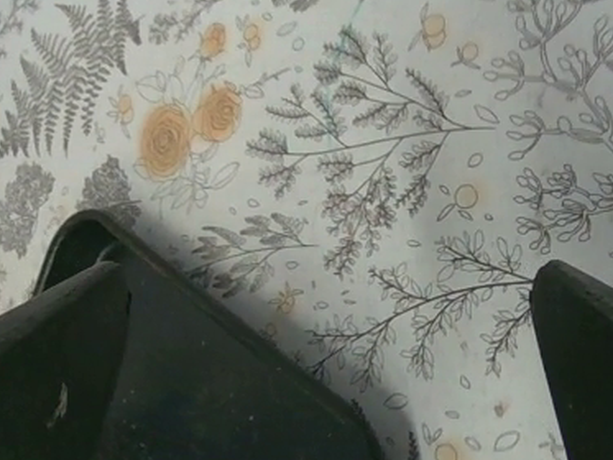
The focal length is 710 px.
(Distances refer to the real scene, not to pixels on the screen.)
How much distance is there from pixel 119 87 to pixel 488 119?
0.227 meters

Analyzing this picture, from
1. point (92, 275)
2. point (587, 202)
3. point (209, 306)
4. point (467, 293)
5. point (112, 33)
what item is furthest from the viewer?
point (112, 33)

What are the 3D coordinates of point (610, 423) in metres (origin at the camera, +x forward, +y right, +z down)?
(0.108, 0.047, 0.029)

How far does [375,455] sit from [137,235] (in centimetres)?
18.5

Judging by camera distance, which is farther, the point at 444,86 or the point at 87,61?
the point at 87,61

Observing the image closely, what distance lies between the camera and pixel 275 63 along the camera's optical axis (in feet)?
1.066

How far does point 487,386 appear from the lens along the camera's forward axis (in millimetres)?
249

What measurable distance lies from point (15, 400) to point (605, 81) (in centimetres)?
20.3

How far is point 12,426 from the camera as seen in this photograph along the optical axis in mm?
99

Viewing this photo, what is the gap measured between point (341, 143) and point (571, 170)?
9.9 cm

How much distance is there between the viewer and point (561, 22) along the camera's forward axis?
240 millimetres

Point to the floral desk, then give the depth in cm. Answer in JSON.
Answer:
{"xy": [551, 35], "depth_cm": 24.2}

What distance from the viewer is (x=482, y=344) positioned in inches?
9.88

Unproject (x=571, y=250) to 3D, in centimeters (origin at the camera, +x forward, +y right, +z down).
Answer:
(23.3, 8.8, 0.7)

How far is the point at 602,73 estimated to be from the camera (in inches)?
9.04

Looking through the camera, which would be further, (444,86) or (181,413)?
(181,413)

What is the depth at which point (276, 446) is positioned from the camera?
305 mm

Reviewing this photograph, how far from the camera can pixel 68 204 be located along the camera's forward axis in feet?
1.384
